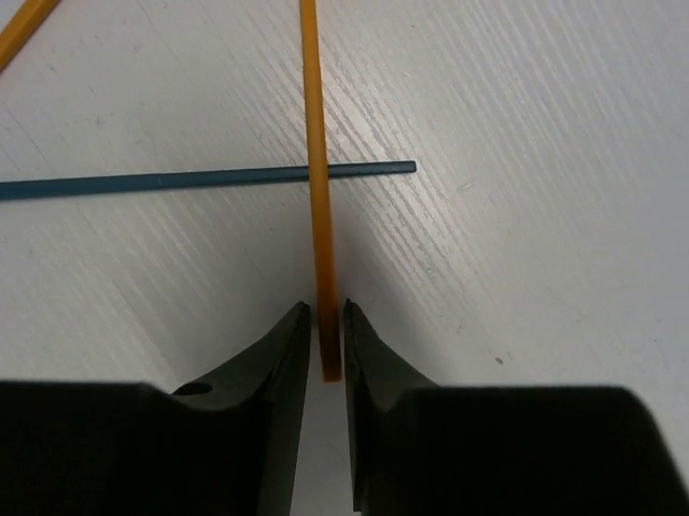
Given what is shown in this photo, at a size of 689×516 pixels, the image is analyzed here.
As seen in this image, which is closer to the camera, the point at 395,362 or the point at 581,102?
the point at 395,362

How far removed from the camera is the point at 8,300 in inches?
5.88

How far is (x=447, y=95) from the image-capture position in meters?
0.14

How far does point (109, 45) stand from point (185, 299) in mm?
88

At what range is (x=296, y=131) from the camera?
143 mm

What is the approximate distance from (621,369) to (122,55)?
21.0 centimetres

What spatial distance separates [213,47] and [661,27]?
0.15 m

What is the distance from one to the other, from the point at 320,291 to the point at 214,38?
92 millimetres

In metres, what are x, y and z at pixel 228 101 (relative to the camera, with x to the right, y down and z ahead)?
(-0.039, -0.055, 0.141)

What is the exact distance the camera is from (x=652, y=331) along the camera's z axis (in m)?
0.16

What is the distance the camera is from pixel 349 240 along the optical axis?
14.8cm

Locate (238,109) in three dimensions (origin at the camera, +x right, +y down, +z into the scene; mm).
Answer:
(-36, -52, 141)

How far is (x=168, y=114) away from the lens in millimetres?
141

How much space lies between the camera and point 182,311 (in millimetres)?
151

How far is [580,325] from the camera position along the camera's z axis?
0.508ft

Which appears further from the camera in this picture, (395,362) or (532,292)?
(532,292)

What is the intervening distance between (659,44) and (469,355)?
124 millimetres

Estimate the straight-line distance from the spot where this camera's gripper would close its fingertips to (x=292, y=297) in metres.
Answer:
0.01

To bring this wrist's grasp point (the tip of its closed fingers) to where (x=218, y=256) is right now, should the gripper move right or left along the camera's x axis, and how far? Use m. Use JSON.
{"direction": "left", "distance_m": 0.038}

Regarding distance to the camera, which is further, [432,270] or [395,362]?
[432,270]

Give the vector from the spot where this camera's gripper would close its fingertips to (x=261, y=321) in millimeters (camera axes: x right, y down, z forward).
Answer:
(-24, 4, 3)

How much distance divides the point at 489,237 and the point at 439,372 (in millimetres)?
53

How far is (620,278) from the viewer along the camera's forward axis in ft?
0.50

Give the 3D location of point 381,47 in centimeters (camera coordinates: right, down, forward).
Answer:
(1.2, -7.2, 13.9)

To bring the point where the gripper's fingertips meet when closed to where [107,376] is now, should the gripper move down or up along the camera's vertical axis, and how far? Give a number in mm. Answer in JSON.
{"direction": "down", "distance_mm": 25}
